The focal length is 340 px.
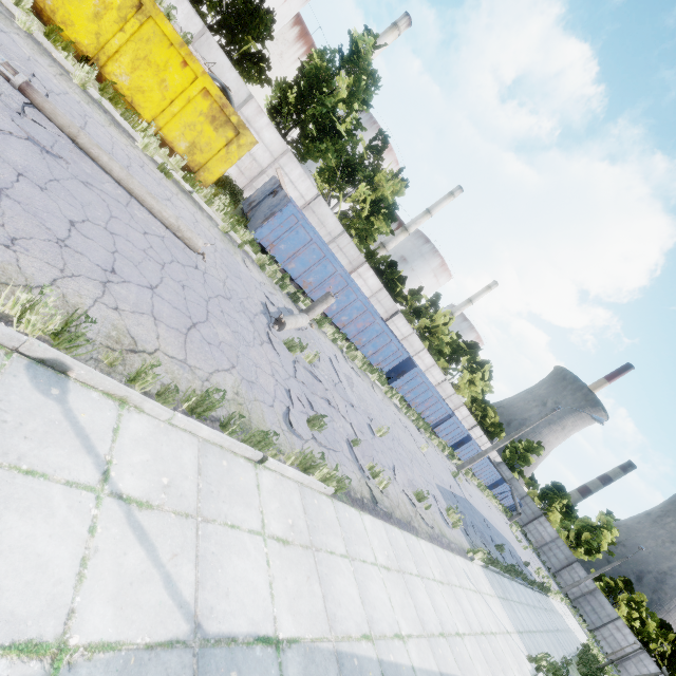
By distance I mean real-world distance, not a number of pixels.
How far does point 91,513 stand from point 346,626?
3502 mm

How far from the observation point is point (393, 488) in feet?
31.3

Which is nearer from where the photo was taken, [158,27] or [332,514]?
[332,514]

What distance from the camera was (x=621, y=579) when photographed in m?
41.9

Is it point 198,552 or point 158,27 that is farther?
point 158,27

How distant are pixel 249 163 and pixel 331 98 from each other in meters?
5.62

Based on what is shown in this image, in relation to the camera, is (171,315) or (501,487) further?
(501,487)

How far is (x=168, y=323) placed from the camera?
5.12 metres

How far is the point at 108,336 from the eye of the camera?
392 cm

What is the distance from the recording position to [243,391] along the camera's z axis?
578 centimetres

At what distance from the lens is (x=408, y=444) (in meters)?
15.6

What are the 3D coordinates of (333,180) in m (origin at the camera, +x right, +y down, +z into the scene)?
(-0.32, -10.76, 23.03)

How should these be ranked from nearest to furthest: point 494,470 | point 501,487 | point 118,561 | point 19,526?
point 19,526
point 118,561
point 494,470
point 501,487

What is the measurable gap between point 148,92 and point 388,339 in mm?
14720

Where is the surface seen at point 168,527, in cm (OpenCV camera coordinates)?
(-155, 173, 308)

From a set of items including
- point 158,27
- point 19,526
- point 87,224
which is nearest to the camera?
point 19,526

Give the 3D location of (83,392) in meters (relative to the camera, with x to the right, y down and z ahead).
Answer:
(-2.41, 0.52, 3.21)

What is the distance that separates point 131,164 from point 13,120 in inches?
125

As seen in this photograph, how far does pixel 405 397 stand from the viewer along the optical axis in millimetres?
23375

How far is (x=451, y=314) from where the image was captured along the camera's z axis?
73.8m

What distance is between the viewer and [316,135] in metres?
20.4

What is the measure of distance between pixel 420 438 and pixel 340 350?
27.5 ft

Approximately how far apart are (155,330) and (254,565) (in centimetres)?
325
